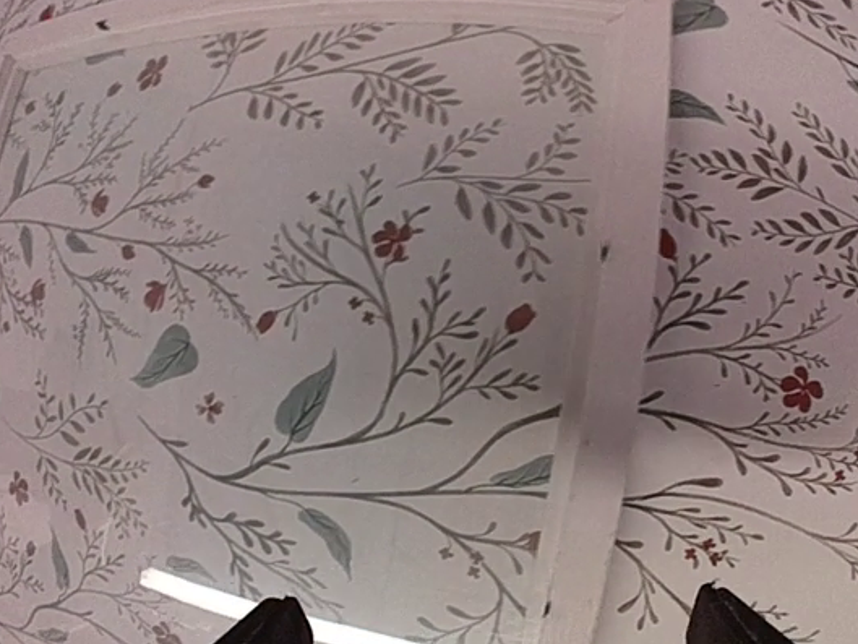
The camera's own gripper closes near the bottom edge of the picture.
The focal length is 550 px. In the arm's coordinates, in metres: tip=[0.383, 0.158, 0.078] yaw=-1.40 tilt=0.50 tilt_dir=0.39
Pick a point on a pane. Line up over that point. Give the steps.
Pane: pixel (281, 271)
Where the gripper would land: (521, 528)
Error right in the picture ≈ -0.078 m
Error up in the picture ≈ 0.082 m
Picture right, in the arm's axes = (cos(yaw), sin(yaw)) = (cos(-1.40), sin(-1.40)) = (0.170, -0.985)
Picture up, in the arm's axes = (-sin(yaw), cos(yaw)) = (0.985, 0.170)
Move = error right × picture right + error up × picture up = -0.078 × (0.170, -0.985) + 0.082 × (0.985, 0.170) = (0.068, 0.091) m
New position = tip + move = (0.383, 0.158) + (0.068, 0.091) = (0.451, 0.249) m
Length of the move = √(0.068² + 0.091²) = 0.114 m
Lined up to begin with (within 0.02 m)? 0.114 ≥ 0.02, so no
